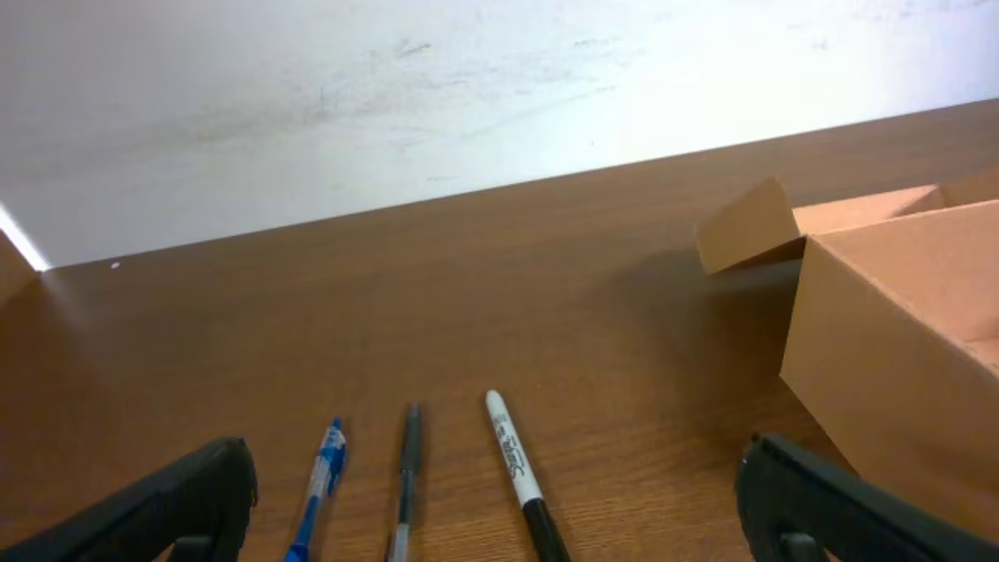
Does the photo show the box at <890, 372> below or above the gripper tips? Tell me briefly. In the photo, the box at <890, 372> is above the gripper tips.
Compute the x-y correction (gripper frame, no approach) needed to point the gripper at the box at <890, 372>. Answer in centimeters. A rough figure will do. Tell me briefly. Move the gripper 17 cm right and 6 cm down.
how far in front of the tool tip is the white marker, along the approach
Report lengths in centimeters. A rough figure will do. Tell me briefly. Approx. 16 cm.
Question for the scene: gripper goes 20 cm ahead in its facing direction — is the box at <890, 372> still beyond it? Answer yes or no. no
